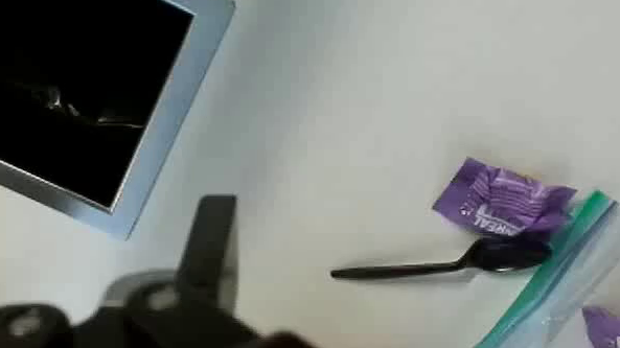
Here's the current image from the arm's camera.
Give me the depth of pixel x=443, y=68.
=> It's 16.8 inches away.
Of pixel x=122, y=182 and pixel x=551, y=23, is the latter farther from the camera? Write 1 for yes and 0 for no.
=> 0
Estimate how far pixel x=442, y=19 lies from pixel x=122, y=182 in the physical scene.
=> I get 8.8 inches.
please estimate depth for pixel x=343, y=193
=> Roughly 18.8 inches from the viewpoint.
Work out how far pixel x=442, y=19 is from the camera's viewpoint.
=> Estimated at 16.2 inches.
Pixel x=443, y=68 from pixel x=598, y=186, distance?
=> That's roughly 4.7 inches.
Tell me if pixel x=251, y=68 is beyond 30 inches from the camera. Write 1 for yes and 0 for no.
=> 0
